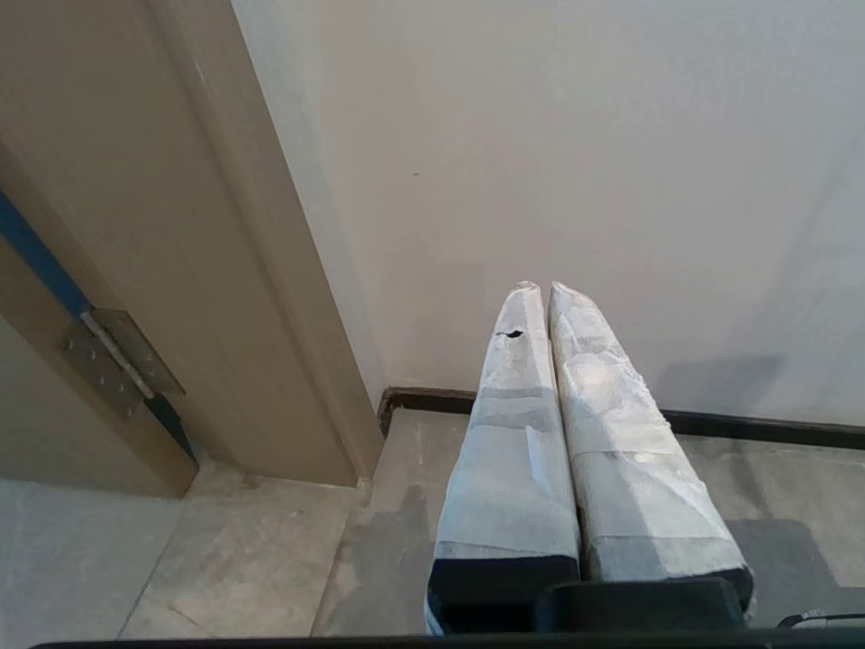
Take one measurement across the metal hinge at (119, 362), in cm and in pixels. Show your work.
Physical span ≈ 8.7 cm
Edges: (90, 384), (148, 342)
Span in the image = √((148 − 90)² + (384 − 342)²) = 72 px
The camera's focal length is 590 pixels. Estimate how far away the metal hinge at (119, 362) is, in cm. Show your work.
Depth = focal length × physical span / span in the image = 590 × 8.7 / 72 = 71.3 cm
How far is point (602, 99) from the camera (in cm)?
55.7
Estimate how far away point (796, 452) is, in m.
0.891
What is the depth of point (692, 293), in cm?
72.0
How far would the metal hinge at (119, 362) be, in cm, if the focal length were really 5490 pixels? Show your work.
Depth = focal length × physical span / span in the image = 5490 × 8.7 / 72 = 663.4 cm
